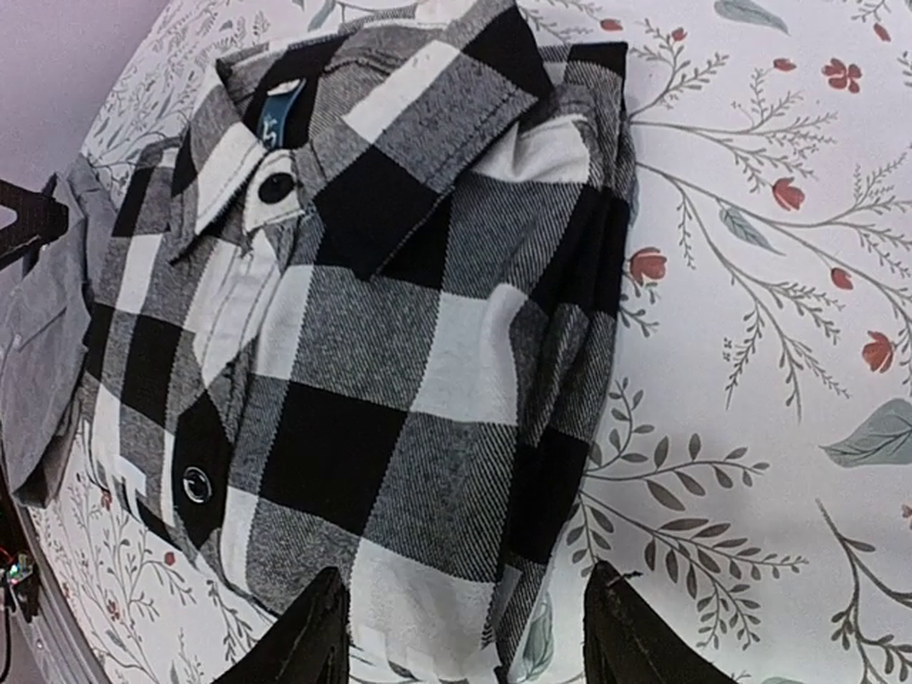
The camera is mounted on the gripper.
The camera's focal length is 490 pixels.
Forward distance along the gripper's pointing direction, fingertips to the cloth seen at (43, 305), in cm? I'd say 19.7 cm.
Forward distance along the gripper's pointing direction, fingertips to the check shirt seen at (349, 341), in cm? I'd say 5.8 cm.
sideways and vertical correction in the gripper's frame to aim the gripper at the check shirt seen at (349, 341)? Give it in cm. Go 3.1 cm left and 3.0 cm up.
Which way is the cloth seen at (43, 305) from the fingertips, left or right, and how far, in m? Looks like 0.313 m left.
